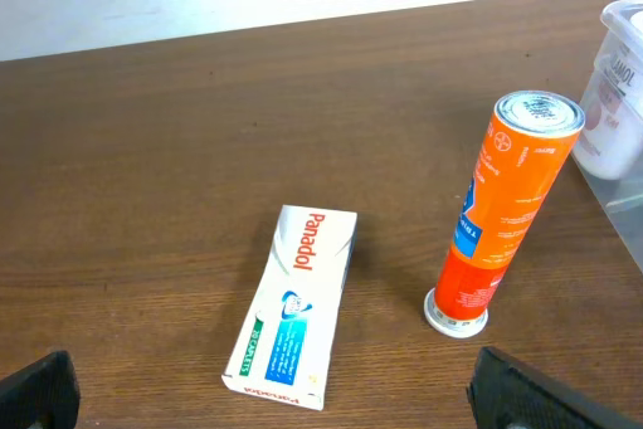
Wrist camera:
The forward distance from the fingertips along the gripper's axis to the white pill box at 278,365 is 8 centimetres.
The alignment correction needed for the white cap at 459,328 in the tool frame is 10 centimetres right and 8 centimetres down.
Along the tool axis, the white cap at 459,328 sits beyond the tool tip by 11 centimetres.
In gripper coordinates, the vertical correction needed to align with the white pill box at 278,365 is 8 centimetres down.
